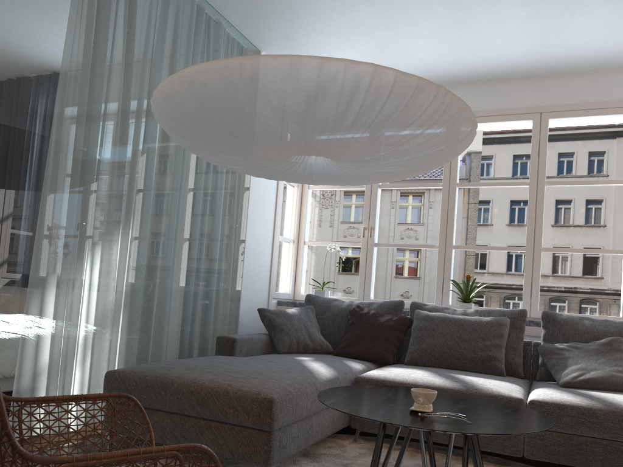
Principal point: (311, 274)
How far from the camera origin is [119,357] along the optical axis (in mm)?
3045

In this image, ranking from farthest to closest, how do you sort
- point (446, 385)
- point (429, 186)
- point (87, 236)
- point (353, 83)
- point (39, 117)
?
1. point (429, 186)
2. point (446, 385)
3. point (87, 236)
4. point (39, 117)
5. point (353, 83)

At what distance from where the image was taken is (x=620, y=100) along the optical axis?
4104 millimetres

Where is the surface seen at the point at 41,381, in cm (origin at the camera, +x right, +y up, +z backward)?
(-129, -52, -258)

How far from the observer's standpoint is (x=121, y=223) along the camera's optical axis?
3011 millimetres

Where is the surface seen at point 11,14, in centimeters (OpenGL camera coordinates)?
(-131, 113, -235)

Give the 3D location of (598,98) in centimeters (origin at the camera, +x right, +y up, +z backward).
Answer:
(222, 136, -416)

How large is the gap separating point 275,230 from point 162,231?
1.48 metres

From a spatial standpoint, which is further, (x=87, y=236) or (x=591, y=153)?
(x=591, y=153)

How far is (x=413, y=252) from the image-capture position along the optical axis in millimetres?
61420

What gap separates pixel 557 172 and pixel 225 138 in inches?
2321

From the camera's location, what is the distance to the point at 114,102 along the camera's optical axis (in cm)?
291

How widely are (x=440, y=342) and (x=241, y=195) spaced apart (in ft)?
6.04

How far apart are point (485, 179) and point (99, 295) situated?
60.2 meters

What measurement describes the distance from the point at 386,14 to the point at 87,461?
3.40 meters

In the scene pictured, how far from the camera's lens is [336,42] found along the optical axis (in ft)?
13.3

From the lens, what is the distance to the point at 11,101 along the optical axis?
2.37 metres

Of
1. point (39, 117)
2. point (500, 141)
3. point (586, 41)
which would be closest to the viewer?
point (39, 117)

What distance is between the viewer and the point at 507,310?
3.80m

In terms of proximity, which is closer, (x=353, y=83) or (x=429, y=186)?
(x=353, y=83)

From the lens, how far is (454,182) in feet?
14.9

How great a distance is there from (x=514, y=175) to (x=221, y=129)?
5987 centimetres

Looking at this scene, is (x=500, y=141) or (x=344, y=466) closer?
(x=344, y=466)
